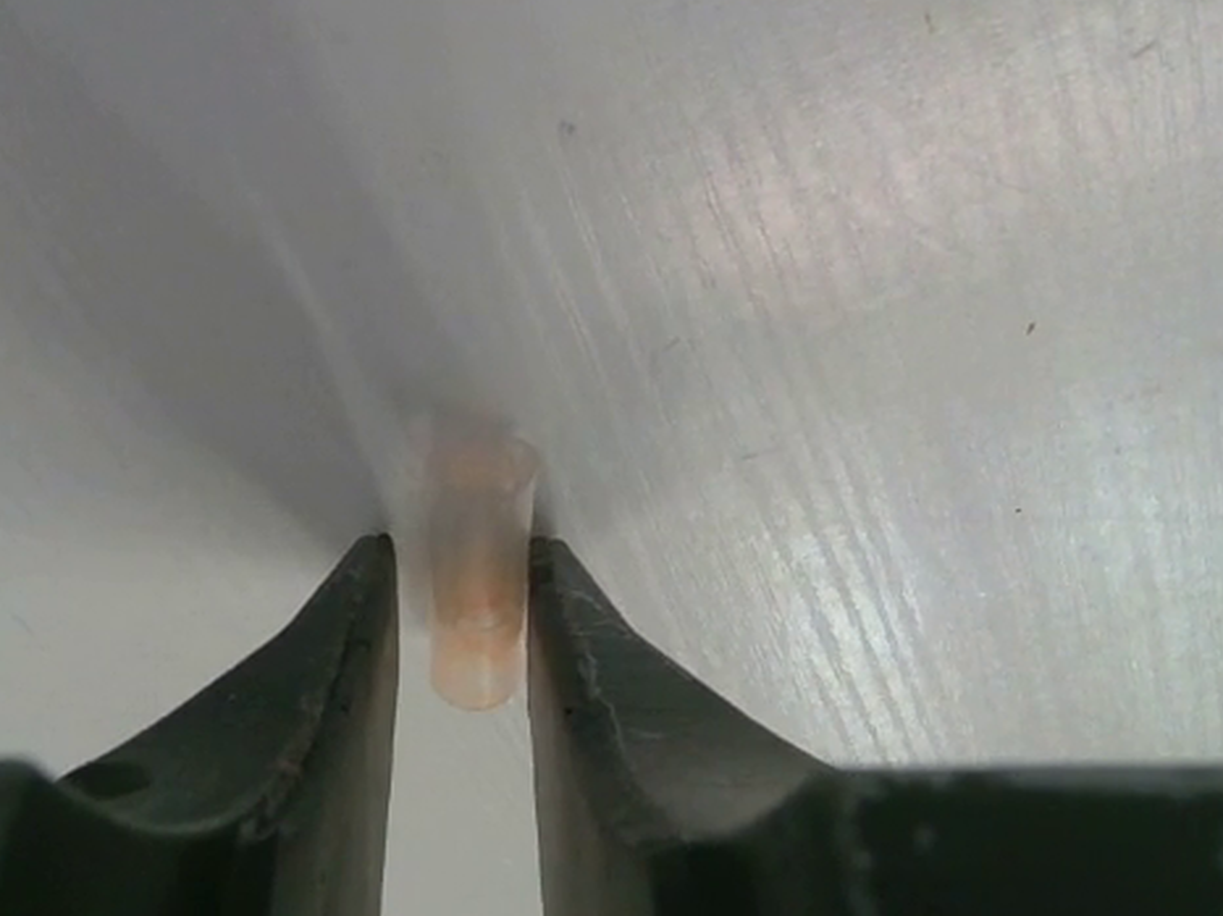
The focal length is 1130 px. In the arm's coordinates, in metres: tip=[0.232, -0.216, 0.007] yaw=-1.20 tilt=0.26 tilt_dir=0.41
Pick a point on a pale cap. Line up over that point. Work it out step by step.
Pale cap: pixel (476, 565)
Spot straight below the gripper: (461, 555)
Error right in the picture ≈ 0.002 m
Error up in the picture ≈ -0.002 m
Picture right, in the arm's axes = (cos(yaw), sin(yaw)) = (cos(-1.20), sin(-1.20)) = (0.362, -0.932)
Picture up, in the arm's axes = (-sin(yaw), cos(yaw)) = (0.932, 0.362)
Move = error right * picture right + error up * picture up = 0.002 * (0.362, -0.932) + (-0.002) * (0.932, 0.362) = (-0.001, -0.003) m
New position = tip + move = (0.232, -0.216) + (-0.001, -0.003) = (0.231, -0.219) m
Distance to move = sqrt((-0.001)^2 + (-0.003)^2) = 0.003 m
Lined up to begin with (within 0.02 m)? 0.003 < 0.02, so yes
